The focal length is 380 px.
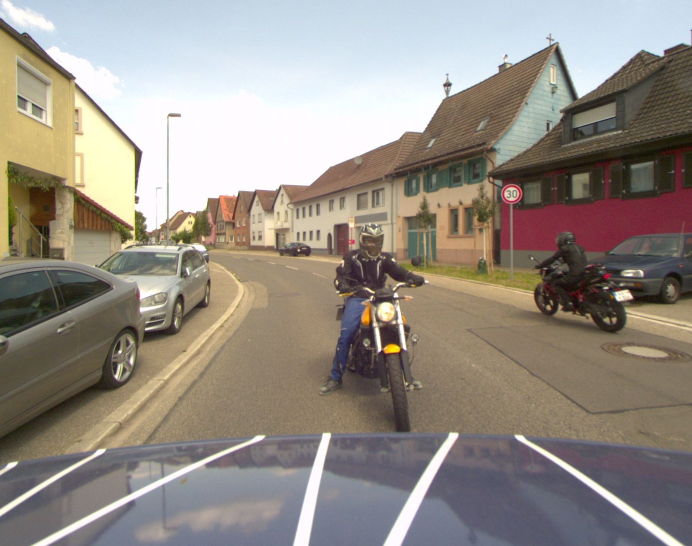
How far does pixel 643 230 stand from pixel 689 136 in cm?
320

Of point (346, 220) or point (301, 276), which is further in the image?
point (346, 220)

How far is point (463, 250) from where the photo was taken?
819 inches

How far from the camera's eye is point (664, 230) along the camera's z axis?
12.6m

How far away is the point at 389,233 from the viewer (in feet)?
90.2

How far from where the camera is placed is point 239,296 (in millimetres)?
11868

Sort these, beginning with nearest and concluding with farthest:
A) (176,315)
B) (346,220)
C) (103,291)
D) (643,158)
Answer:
(103,291) < (176,315) < (643,158) < (346,220)

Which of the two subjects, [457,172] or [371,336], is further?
[457,172]

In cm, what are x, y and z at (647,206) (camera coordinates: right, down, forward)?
(998, -227, 1293)

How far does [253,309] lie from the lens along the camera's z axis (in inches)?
378

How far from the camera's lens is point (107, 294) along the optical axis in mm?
3984

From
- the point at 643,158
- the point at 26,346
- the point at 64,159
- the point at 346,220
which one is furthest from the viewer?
the point at 346,220

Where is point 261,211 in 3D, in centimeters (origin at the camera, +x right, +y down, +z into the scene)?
(-1311, -965, 5666)

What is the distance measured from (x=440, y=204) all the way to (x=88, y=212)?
17.8 m

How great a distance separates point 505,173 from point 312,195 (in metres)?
25.2

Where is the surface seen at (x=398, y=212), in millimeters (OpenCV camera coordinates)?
(3640, -4326, 26413)

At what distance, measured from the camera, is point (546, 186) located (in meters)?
16.0

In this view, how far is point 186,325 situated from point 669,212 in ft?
48.2

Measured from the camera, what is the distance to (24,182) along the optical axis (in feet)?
31.2

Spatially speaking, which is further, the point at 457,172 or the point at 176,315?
the point at 457,172

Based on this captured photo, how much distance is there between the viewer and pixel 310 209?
40.9 meters

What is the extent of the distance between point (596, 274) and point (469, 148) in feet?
51.1

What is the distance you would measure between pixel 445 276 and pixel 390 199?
43.1ft
